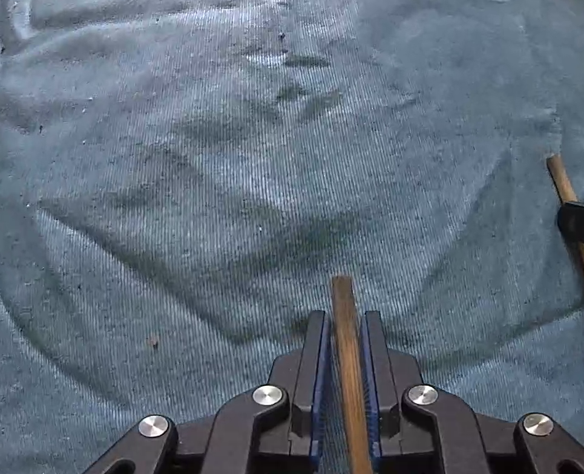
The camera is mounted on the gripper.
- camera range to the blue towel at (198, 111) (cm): 15.0
